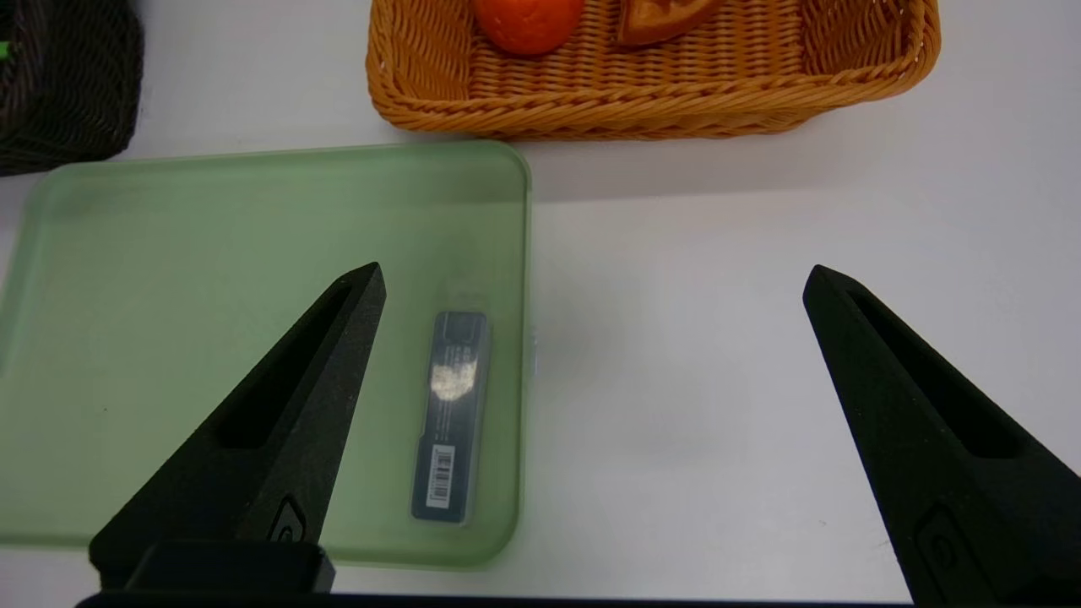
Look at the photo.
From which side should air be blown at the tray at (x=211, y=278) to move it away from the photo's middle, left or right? right
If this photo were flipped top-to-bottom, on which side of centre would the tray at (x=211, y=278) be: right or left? left
